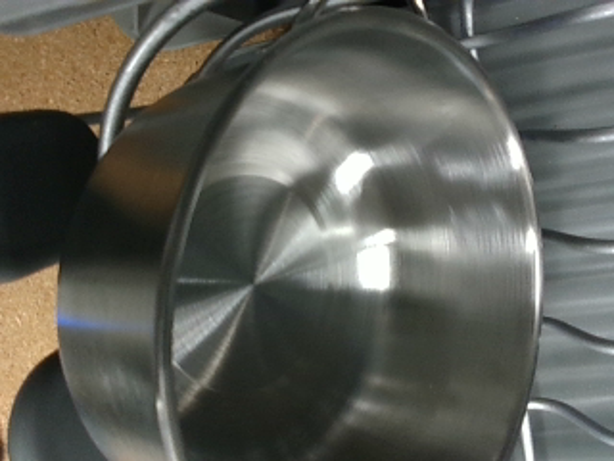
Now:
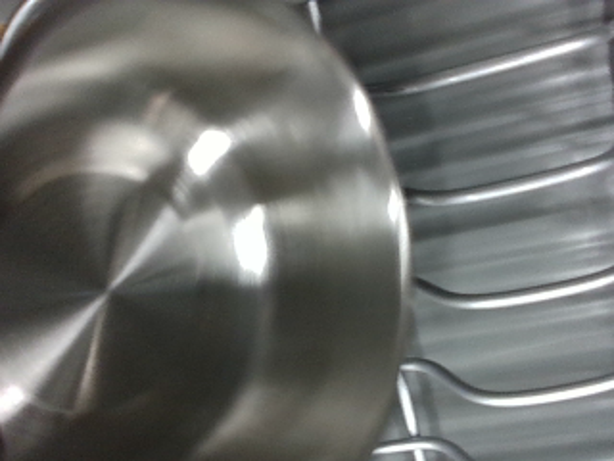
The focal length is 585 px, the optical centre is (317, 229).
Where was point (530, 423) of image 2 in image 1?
out of view
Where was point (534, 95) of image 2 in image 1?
out of view
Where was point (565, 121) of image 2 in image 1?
out of view
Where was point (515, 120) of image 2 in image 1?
out of view
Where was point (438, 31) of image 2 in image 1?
[580, 81]
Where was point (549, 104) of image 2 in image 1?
out of view
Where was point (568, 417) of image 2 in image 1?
out of view
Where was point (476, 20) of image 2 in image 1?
out of view
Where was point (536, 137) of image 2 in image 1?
out of view
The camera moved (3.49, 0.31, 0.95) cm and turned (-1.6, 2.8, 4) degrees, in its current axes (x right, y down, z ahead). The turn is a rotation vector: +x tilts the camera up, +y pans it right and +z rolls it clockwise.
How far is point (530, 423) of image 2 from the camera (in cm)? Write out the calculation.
Same point in image 1: out of view, so can't triangulate
Depth ~ 22.5 cm
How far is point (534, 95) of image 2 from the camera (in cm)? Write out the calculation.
Same point in image 1: out of view, so can't triangulate
Depth ~ 19.1 cm
